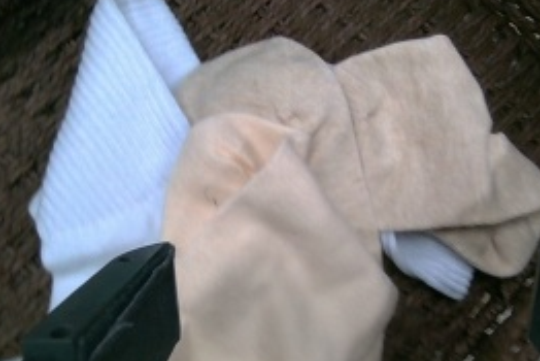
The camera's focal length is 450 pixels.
What depth does the camera see the white sock located at (425, 258) at?
(A) 30.5 centimetres
(B) 47.1 centimetres
(C) 12.8 centimetres
(D) 19.8 centimetres
-> D
What would the white sock located at (425, 258) measure tip to tip?
(A) 4.7 centimetres
(B) 0.6 centimetres
(C) 2.4 centimetres
(D) 1.2 centimetres
-> A
Set the gripper width for the white sock located at (425, 258): how wide is it?
(A) 3.7 centimetres
(B) 1.9 centimetres
(C) 14.2 centimetres
(D) 7.3 centimetres
-> B
What's the as-the-crow-flies distance from the beige cloth located at (343, 151) to the white sock located at (425, 258)?
(A) 6.0 centimetres
(B) 3.0 centimetres
-> A
